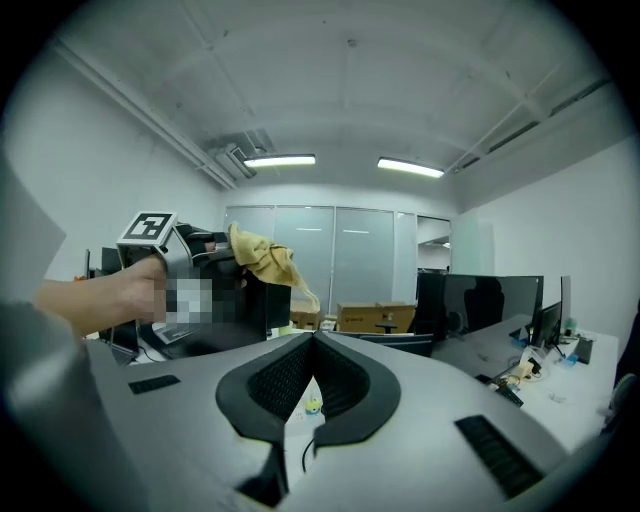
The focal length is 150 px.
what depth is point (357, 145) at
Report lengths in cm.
Its depth is about 261.6 cm.
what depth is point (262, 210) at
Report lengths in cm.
Its depth is about 292.9 cm.
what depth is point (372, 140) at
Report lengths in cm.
Its depth is about 241.2 cm.
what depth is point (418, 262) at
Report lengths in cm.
Its depth is about 272.5 cm.
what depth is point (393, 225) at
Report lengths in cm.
Its depth is about 275.8 cm.
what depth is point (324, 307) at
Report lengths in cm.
Its depth is about 275.4 cm.
